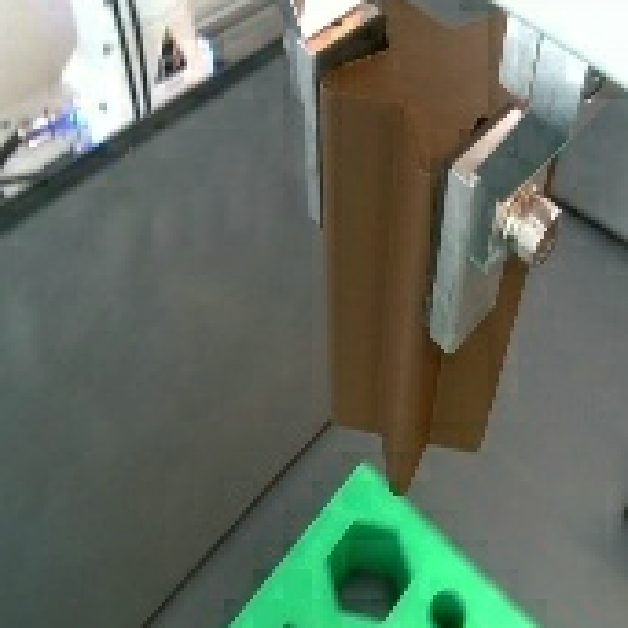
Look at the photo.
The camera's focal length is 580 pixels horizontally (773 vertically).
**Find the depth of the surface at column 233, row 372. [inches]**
~17.1in

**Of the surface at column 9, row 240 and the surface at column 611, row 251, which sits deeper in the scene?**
The surface at column 611, row 251

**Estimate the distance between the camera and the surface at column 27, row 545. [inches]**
~14.2in

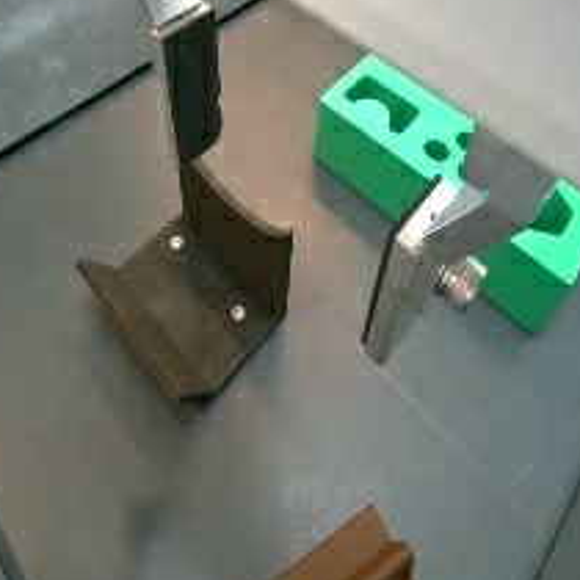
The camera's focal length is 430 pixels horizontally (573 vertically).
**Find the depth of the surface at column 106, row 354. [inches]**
~12.4in

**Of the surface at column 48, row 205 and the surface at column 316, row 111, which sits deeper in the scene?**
The surface at column 316, row 111

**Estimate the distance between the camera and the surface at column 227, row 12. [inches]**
~21.3in

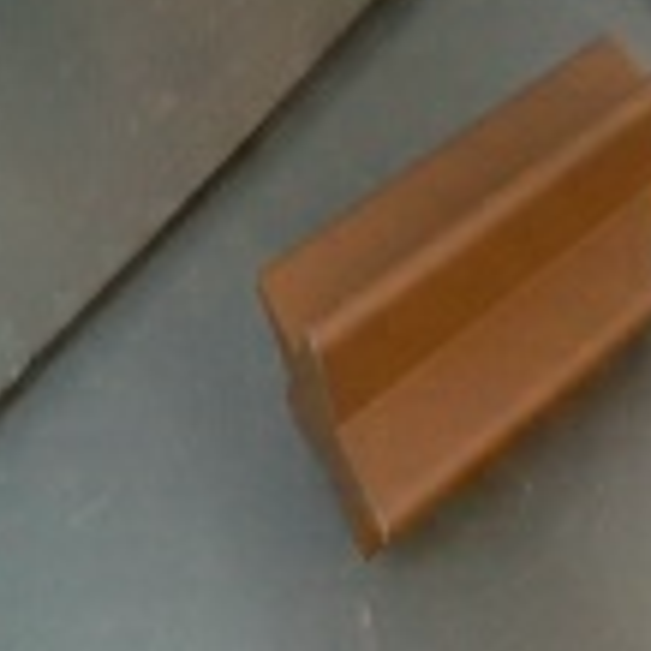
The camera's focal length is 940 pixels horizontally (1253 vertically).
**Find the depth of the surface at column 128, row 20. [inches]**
~9.1in

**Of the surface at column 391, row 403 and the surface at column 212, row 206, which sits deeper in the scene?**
The surface at column 212, row 206

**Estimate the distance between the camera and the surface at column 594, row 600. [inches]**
~8.2in

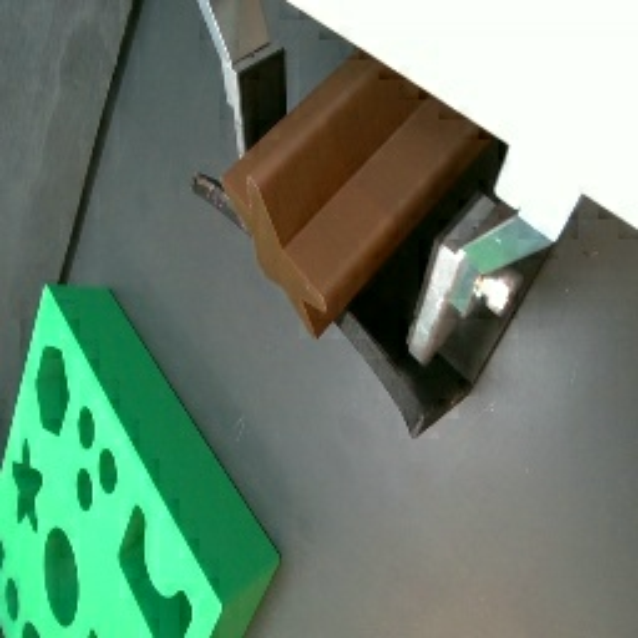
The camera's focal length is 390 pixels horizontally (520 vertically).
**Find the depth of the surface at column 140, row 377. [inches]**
~11.0in

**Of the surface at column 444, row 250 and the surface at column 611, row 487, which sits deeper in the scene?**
The surface at column 611, row 487

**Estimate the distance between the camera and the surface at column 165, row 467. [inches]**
~9.3in

